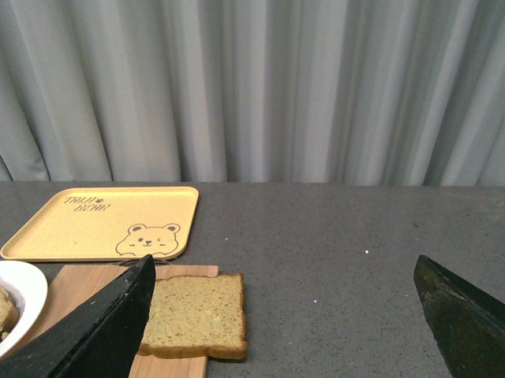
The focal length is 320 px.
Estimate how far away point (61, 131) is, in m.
0.664
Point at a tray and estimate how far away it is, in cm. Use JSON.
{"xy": [84, 224], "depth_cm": 59.4}
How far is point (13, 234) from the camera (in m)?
0.575
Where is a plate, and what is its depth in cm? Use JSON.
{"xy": [21, 279], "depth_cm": 42.5}
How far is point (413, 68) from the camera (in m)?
0.631
